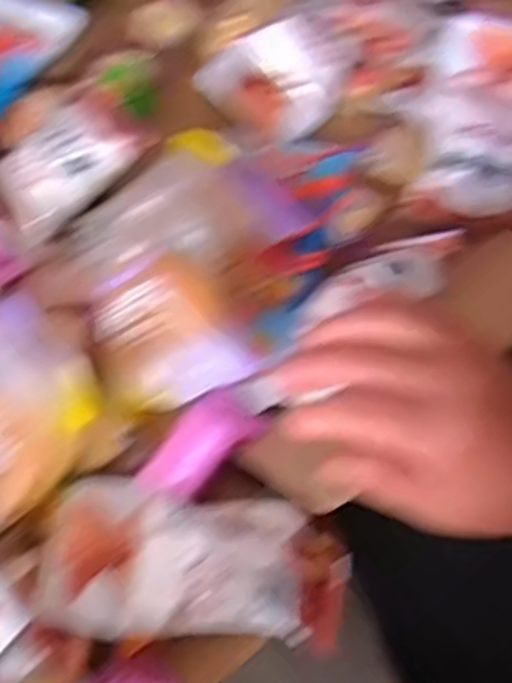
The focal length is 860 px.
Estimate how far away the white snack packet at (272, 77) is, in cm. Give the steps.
Endpoints: (236, 121), (326, 31)
Actual size ≈ 8.7 cm
Size in the image = √((326 - 236)² + (121 - 31)²) = 127 px
Distance from the camera = focal length · actual size / size in the image = 860 · 8.7 / 127 = 58.9 cm
